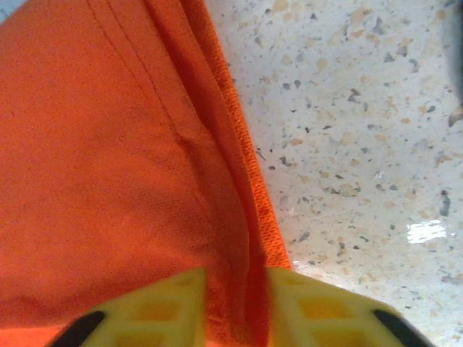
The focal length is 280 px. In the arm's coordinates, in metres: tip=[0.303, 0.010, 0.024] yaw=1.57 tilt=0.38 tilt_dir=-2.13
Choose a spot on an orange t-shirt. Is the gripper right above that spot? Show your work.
Orange t-shirt: pixel (108, 166)
Spot straight below the gripper: (242, 270)
Gap right in the picture ≈ -0.053 m
Gap up in the picture ≈ 0.033 m
Picture right, in the arm's axes = (cos(yaw), sin(yaw)) = (cos(1.57), sin(1.57)) = (0.001, 1.000)
Picture up, in the arm's axes = (-sin(yaw), cos(yaw)) = (-1.000, 0.001)
Move = gap right · picture right + gap up · picture up = -0.053 · (0.001, 1.000) + 0.033 · (-1.000, 0.001) = (-0.033, -0.053) m
New position = tip + move = (0.303, 0.010) + (-0.033, -0.053) = (0.270, -0.043) m
Distance to move = √((-0.033)² + (-0.053)²) = 0.062 m
Lined up (within 0.02 m)? 0.062 ≥ 0.02, so no
